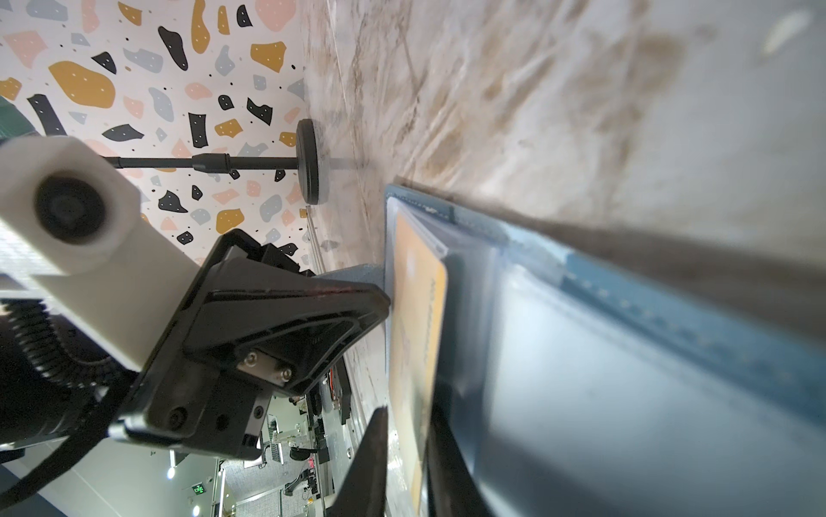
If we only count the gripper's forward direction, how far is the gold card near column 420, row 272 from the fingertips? 14 mm
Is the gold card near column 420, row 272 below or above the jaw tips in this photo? Above
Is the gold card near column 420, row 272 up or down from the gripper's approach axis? Up
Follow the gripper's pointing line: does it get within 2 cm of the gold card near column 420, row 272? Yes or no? No
